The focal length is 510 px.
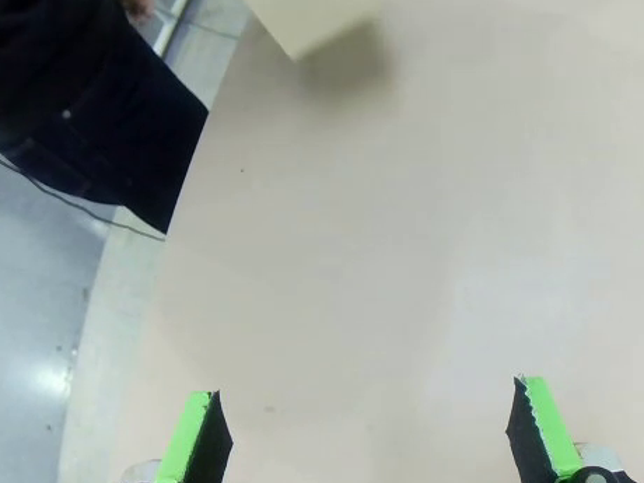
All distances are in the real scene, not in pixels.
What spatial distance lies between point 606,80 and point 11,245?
237.4cm

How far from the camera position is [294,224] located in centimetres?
47.2

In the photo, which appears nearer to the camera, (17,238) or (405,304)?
(405,304)

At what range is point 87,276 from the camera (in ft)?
5.943

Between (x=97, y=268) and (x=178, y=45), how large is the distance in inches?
39.42

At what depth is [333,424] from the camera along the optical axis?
1.318 ft

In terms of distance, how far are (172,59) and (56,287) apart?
3.487ft

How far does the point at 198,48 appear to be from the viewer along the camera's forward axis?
1997 millimetres

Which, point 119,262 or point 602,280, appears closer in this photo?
point 602,280

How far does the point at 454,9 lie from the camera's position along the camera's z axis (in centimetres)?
47.4

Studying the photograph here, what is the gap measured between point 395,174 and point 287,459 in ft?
0.876

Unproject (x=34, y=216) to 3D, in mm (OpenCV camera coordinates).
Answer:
(-1295, -124, 2037)

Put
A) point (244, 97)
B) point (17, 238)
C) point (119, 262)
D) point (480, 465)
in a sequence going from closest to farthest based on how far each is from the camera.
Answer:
point (480, 465) < point (244, 97) < point (119, 262) < point (17, 238)

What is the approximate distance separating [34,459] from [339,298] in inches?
74.00

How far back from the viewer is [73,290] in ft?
5.971

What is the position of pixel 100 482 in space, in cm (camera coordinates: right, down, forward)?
(-82.3, 85.7, 158.4)

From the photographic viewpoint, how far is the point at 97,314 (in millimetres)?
1783

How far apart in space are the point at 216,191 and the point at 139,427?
0.258 m

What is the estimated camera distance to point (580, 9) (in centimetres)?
42.0

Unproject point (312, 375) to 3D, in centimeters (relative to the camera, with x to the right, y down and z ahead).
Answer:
(-0.9, 11.4, 42.2)

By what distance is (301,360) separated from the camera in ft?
1.412

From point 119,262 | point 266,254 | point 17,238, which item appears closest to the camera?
point 266,254

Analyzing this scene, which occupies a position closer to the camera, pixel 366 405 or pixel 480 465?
pixel 480 465
